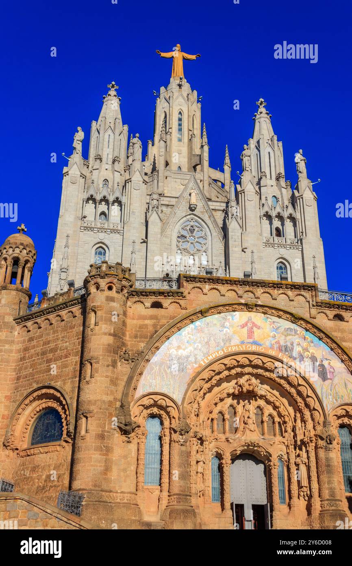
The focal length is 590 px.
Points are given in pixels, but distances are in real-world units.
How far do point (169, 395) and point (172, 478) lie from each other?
326 cm

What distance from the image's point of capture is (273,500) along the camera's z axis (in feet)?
80.9

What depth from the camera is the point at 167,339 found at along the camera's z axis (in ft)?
82.7

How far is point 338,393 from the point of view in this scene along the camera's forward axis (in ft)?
83.7

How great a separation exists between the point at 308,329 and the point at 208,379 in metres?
5.13

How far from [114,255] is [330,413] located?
25.9 meters

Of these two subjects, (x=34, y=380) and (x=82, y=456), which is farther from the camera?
(x=34, y=380)

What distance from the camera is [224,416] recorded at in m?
25.8

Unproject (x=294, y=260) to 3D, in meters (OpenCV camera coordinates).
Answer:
(9.86, -1.88, 49.28)

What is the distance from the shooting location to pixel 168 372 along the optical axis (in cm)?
2464

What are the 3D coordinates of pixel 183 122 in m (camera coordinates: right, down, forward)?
(0.80, -16.14, 59.41)

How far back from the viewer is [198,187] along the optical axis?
5156cm

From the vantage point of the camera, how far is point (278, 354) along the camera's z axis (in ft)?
84.9

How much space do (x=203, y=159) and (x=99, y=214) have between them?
12.3 m

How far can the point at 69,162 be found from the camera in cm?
5062

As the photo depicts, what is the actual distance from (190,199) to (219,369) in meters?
27.7

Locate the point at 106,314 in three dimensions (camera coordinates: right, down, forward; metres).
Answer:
(-2.90, 1.31, 24.56)

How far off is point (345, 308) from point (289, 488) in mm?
8419
